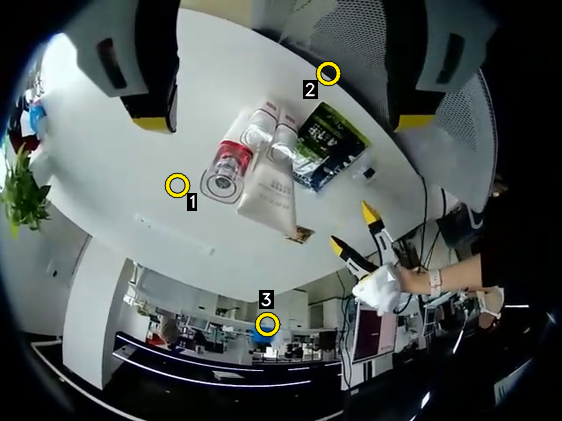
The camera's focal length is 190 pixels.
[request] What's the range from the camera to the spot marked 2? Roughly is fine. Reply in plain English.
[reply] By my estimate, the spot marked 2 is 203 mm from the camera.
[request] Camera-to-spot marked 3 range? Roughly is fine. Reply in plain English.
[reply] The spot marked 3 lies at roughly 2288 mm from the camera.
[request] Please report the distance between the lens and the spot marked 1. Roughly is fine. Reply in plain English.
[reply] The spot marked 1 has a depth from the camera of 367 mm.
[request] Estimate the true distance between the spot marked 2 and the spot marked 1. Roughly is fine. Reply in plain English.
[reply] As the crow flies, the spot marked 2 to the spot marked 1 is 369 mm.
